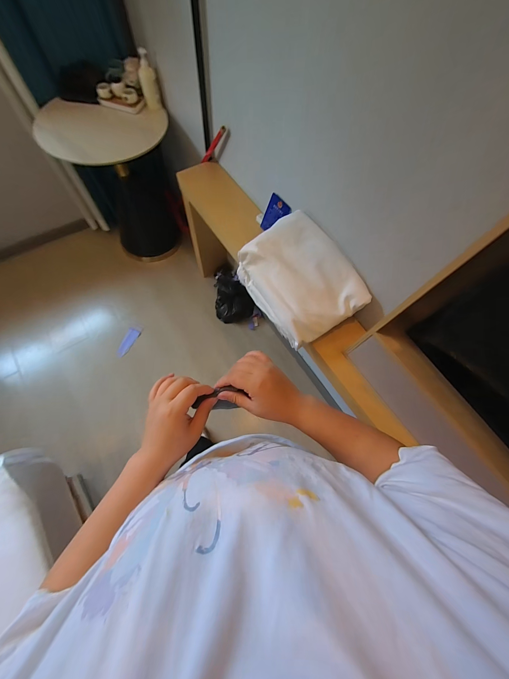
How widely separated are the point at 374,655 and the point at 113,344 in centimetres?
172.6

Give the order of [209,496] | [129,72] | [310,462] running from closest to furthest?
[209,496] < [310,462] < [129,72]

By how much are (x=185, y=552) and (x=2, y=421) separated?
1.668m

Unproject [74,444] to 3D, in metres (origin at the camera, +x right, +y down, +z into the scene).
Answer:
(-0.951, 0.557, 1.324)

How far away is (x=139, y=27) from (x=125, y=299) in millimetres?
1321

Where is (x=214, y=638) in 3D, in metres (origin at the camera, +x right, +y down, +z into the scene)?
(-0.027, 0.196, 0.165)

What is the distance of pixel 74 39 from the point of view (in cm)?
118.0

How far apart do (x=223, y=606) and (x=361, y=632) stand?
0.091 metres

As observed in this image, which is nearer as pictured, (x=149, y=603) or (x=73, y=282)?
(x=149, y=603)

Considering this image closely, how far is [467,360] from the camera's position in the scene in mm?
483

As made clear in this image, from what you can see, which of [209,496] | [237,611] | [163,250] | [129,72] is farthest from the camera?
[163,250]

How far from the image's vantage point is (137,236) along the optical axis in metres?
1.683

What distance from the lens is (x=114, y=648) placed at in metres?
0.167

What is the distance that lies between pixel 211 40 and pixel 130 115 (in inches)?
24.13

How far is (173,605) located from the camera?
0.590 feet

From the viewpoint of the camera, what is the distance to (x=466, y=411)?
606 mm

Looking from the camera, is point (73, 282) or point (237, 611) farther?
point (73, 282)

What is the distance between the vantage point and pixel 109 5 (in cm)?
114.0

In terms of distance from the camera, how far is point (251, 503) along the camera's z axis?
0.230m

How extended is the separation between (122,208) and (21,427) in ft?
4.449

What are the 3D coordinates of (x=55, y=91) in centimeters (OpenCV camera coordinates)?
(-99.6, -124.2, 125.4)

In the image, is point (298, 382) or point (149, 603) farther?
point (298, 382)

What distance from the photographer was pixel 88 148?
4.049 ft
